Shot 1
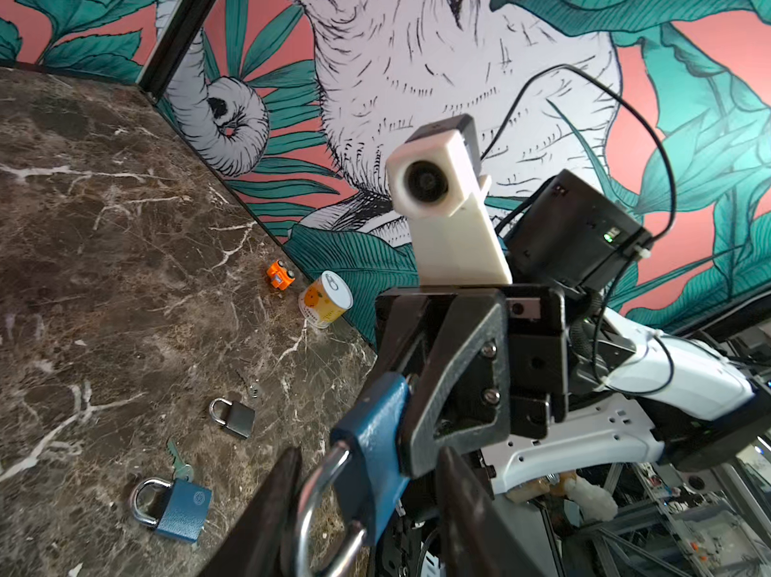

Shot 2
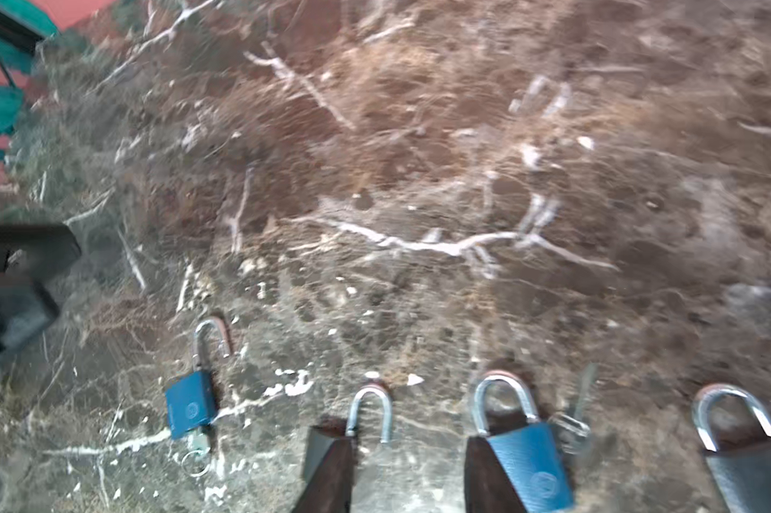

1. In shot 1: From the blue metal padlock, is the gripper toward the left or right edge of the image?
Right.
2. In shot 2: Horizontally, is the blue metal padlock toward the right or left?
Right.
